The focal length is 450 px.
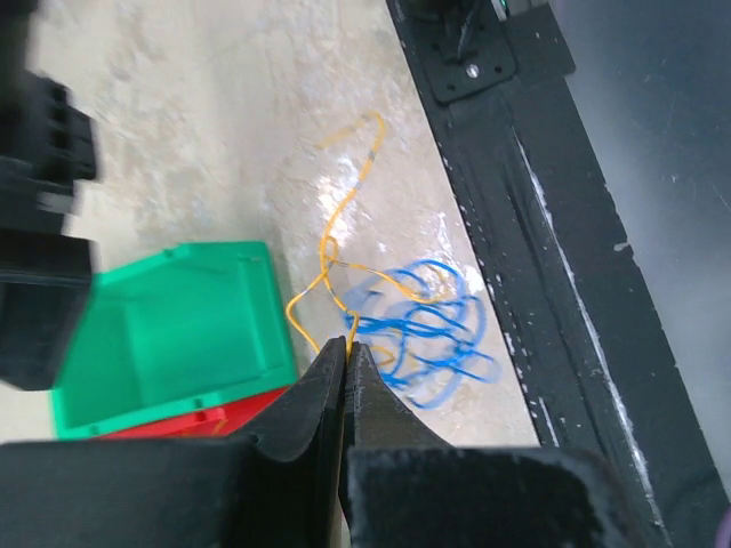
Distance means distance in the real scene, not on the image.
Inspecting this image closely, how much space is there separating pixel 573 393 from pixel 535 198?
15.5cm

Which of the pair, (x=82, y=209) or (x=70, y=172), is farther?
(x=82, y=209)

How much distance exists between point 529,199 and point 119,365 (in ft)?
1.255

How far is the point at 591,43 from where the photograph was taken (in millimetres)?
353

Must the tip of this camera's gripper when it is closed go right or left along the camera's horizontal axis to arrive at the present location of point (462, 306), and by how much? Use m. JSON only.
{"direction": "right", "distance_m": 0.081}

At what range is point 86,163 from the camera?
0.149 metres

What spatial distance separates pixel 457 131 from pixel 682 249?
194 millimetres

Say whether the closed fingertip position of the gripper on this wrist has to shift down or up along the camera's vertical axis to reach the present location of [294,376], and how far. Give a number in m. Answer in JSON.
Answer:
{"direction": "down", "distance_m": 0.054}

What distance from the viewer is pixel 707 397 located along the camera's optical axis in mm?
317

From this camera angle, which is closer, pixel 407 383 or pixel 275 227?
pixel 407 383

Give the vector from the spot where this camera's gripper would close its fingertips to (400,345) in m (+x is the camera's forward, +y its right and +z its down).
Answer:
(0.222, 0.031, 0.032)

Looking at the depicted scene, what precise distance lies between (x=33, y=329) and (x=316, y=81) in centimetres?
32.6

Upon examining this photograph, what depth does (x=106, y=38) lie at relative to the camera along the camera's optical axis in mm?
453

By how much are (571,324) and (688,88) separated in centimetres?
20.1

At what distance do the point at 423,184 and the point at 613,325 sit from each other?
0.611ft

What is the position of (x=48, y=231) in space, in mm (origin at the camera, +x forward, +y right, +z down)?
(140, -103, -15)

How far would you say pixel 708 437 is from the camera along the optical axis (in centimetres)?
31.5

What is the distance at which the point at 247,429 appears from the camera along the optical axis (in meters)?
0.076

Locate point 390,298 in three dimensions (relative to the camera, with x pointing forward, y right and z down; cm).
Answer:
(37.5, 1.4, 1.8)

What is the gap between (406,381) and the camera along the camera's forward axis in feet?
1.204

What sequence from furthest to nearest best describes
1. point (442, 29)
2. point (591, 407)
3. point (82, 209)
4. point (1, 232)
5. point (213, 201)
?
point (82, 209) → point (213, 201) → point (442, 29) → point (591, 407) → point (1, 232)

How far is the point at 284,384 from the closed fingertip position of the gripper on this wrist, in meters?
0.215

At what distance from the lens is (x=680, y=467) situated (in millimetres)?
317

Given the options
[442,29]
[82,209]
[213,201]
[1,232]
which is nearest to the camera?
[1,232]

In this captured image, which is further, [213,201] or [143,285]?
[213,201]

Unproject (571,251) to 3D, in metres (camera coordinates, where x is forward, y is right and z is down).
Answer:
(0.344, 0.154, -0.020)

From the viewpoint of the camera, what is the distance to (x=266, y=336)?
35.0 cm
